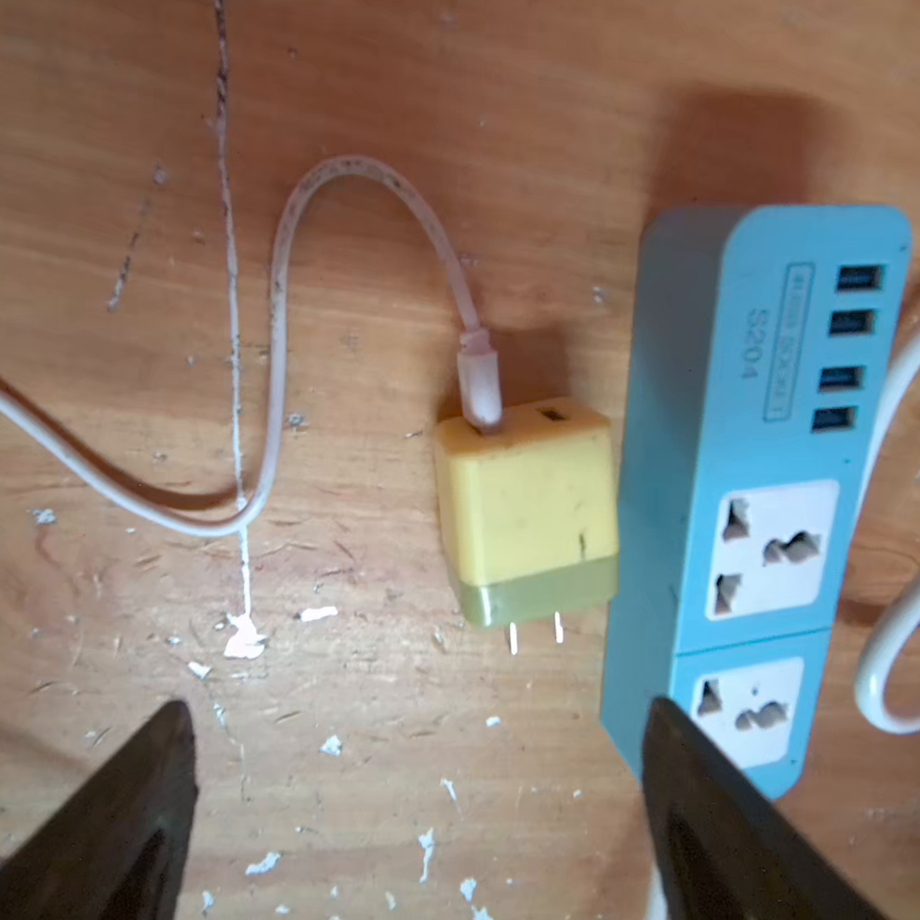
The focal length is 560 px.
The yellow charger lies ahead of the gripper tips, along the gripper axis, by 4.5 cm.
Laterally, the yellow charger lies away from the gripper tips by 2.7 cm right.
